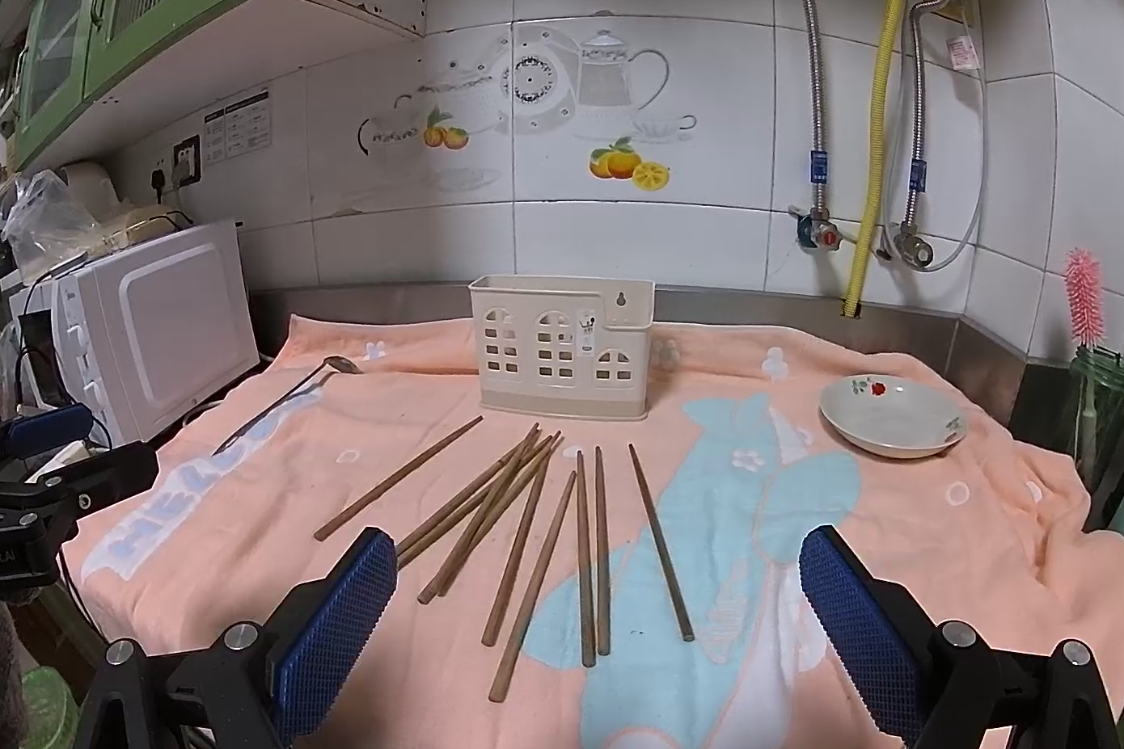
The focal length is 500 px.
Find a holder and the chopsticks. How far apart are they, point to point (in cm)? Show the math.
Holder: at (561, 360), depth ≈ 52.6 cm
Chopsticks: at (517, 547), depth ≈ 35.8 cm
Gap across the image ≈ 15.1 cm
Depth gap = 52.6 − 35.8 = 16.8 cm
Total distance = √(gap across the image² + depth gap²) = √(15.1² + 16.8²) = 22.6 cm
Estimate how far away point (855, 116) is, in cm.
49.7
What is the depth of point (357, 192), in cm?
62.1
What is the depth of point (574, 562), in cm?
35.2
